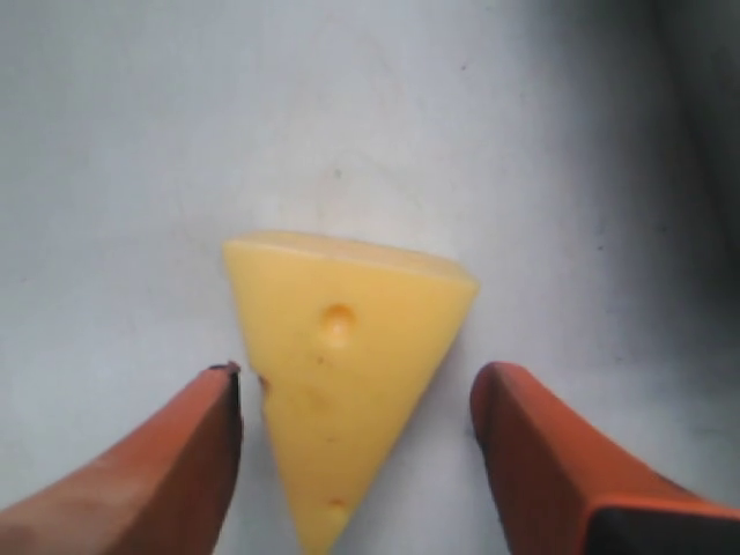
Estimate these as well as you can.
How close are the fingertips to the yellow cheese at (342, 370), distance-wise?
1.3 centimeters
